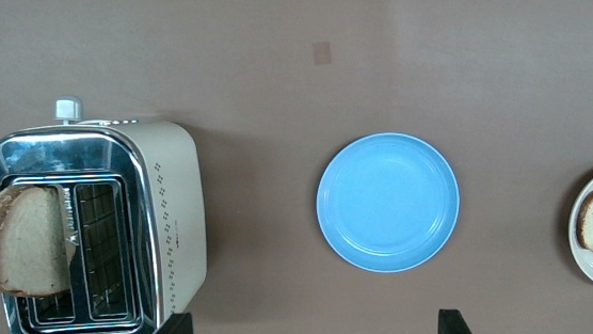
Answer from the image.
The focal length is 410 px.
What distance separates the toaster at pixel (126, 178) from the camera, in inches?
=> 15.6 in
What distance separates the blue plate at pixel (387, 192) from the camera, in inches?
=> 23.1 in
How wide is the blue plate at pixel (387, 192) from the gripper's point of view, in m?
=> 0.199 m
